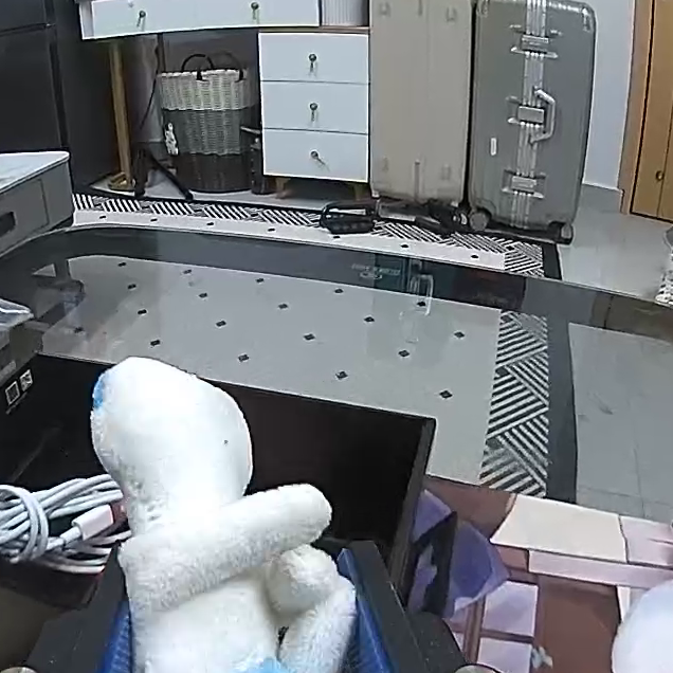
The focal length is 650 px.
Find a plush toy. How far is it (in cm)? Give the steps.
Pixel: (239, 613)
Endpoints: (129, 601), (336, 570)
Span in the image = √((336 - 129)² + (601 - 570)²) = 209 px
True span ≈ 3.4 cm
Depth = focal length · true span / span in the image = 650 · 3.4 / 209 = 10.6 cm
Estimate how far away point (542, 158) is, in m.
1.61
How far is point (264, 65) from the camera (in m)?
1.81
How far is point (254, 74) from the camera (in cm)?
192.9
